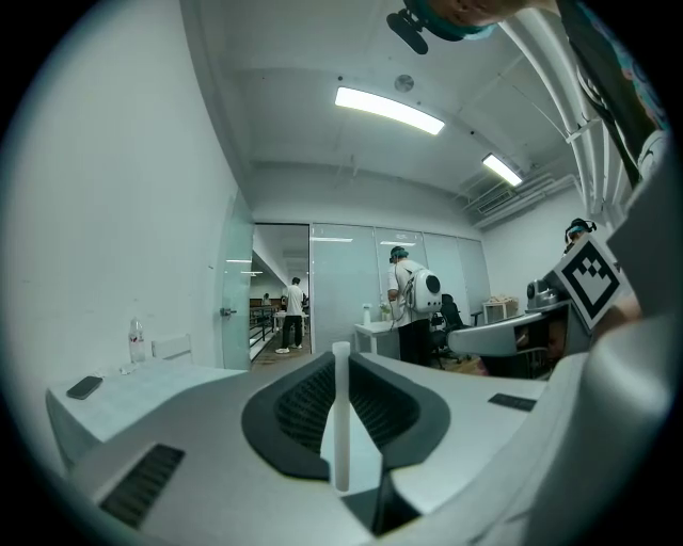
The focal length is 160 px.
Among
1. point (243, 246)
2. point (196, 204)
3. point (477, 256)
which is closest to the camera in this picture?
point (196, 204)

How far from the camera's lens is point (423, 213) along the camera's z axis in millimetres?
3004

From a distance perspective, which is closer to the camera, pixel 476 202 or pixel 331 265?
pixel 331 265

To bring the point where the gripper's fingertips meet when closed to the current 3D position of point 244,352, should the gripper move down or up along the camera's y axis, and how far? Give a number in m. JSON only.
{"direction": "down", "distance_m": 0.923}

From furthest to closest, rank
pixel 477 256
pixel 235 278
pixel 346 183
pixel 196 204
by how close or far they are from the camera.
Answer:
pixel 477 256 > pixel 346 183 > pixel 235 278 > pixel 196 204

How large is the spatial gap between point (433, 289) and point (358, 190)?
2.23 m

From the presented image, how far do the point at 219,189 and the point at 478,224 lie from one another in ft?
16.77

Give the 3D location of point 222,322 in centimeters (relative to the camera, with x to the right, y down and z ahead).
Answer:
(-105.3, 45.2, 121.6)

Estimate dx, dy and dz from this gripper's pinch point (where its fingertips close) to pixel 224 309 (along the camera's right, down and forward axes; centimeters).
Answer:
(-102.7, 27.9, 111.0)

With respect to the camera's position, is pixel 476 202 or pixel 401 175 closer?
pixel 401 175

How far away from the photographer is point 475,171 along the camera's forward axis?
7.556 ft

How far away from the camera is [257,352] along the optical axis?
9.318 feet

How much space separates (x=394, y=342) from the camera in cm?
221.2

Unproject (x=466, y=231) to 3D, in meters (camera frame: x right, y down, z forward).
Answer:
(3.085, -0.984, 3.295)

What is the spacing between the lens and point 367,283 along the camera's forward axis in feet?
7.99

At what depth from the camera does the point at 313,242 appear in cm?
237.3

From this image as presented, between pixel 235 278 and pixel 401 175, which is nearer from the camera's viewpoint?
pixel 235 278

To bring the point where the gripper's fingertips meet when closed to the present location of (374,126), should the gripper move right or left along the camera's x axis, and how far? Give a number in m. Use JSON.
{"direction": "right", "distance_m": 0.447}

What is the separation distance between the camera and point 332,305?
225.1cm

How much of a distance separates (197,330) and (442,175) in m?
4.17

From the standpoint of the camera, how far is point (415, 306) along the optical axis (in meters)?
1.36

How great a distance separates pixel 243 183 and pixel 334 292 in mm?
2293

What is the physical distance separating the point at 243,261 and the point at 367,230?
6.267ft

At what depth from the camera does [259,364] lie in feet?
7.79

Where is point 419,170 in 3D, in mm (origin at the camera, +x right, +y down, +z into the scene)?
(1451, -1873, 2489)

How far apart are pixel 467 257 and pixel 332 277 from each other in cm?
317.9

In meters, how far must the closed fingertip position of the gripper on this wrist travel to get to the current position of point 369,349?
2.23
